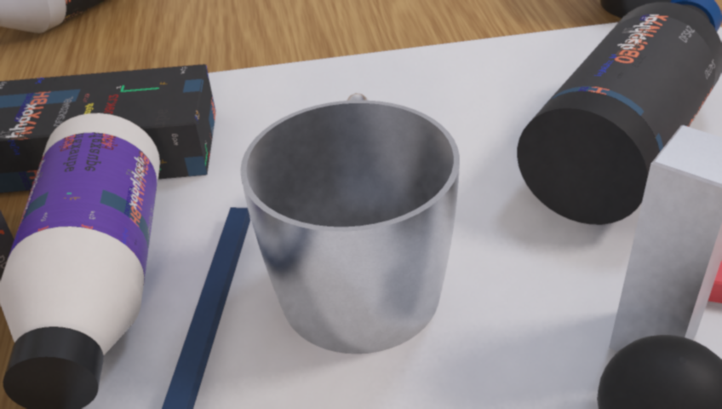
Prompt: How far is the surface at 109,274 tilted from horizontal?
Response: 57 deg.

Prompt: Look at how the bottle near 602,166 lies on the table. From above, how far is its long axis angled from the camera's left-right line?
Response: 55 deg.

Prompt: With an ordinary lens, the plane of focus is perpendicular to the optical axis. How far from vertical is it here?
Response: 40 deg.

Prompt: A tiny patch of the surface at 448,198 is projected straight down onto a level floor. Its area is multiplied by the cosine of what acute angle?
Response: 89 deg.

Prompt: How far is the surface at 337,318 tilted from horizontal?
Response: 83 deg.

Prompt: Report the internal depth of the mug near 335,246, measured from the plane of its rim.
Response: 65 millimeters.

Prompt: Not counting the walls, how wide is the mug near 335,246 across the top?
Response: 73 millimeters.

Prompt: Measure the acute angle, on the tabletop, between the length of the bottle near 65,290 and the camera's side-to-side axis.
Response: 83 deg.

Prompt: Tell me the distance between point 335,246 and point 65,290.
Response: 96 millimeters.

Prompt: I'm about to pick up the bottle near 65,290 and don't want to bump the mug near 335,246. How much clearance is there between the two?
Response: 47 millimeters.

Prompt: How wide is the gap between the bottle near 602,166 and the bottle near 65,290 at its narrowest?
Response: 160 millimeters.

